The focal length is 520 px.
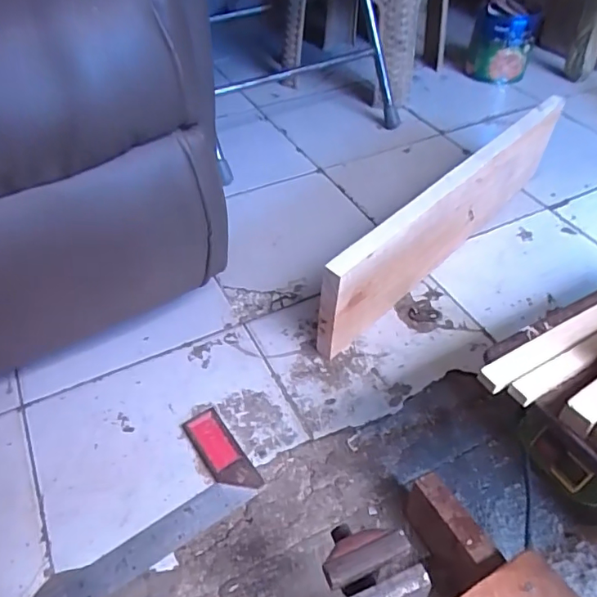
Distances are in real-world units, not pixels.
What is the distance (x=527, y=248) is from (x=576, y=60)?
2.309 ft

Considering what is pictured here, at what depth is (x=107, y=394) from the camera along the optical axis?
2.139ft

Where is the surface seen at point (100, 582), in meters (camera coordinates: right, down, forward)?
(-0.194, 0.278, 0.505)

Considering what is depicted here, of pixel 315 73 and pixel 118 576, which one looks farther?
pixel 315 73

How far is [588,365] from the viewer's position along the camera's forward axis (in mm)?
395

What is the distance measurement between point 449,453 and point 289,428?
19.4 cm

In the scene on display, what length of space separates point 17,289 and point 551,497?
63.5cm

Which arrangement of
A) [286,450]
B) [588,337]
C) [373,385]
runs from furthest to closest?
1. [373,385]
2. [286,450]
3. [588,337]

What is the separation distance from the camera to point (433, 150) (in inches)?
43.51

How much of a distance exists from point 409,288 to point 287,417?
0.881 feet

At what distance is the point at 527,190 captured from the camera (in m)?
0.964

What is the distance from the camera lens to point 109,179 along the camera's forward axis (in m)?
0.517

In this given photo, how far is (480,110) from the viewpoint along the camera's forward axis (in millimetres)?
1329

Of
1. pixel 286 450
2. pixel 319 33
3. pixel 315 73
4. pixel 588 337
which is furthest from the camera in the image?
pixel 319 33

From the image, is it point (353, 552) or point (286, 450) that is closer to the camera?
point (353, 552)

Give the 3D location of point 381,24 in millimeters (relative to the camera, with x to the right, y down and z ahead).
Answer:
(182, -601, 1129)

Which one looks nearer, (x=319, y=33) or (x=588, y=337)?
(x=588, y=337)

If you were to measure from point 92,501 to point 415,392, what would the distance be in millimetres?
401

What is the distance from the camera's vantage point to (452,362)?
684 mm

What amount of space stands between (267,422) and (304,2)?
101.9cm

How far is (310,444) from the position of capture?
2.008 ft

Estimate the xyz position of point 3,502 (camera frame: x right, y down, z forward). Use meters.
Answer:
(-0.320, 0.221, 0.559)

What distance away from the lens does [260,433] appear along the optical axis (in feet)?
2.028
